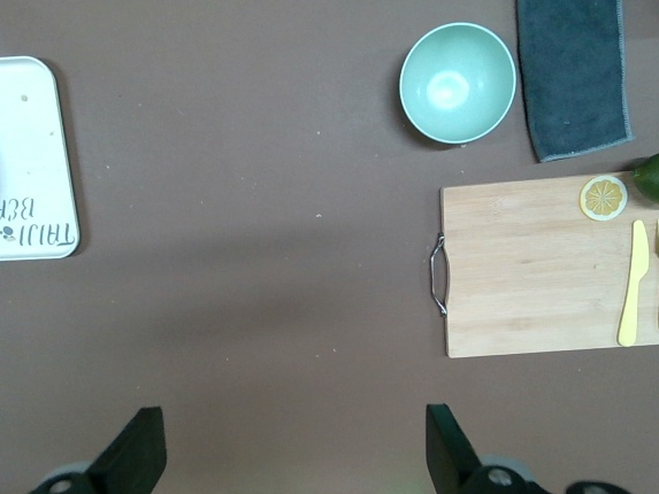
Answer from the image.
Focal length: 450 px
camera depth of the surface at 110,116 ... 58.1 cm
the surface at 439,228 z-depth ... 59.5 cm
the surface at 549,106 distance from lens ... 56.0 cm
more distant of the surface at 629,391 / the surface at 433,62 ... The surface at 629,391
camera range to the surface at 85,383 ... 65.2 cm
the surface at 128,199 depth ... 60.0 cm
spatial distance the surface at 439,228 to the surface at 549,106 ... 20.3 cm
